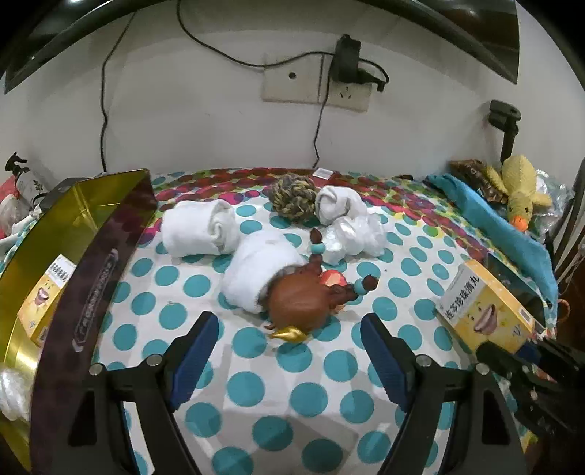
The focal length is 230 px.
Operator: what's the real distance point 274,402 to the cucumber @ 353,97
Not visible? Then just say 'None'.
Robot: None
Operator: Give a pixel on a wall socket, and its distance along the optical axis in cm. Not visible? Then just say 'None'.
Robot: 314,84, 26.7 cm
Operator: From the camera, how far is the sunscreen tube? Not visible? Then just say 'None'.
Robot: None
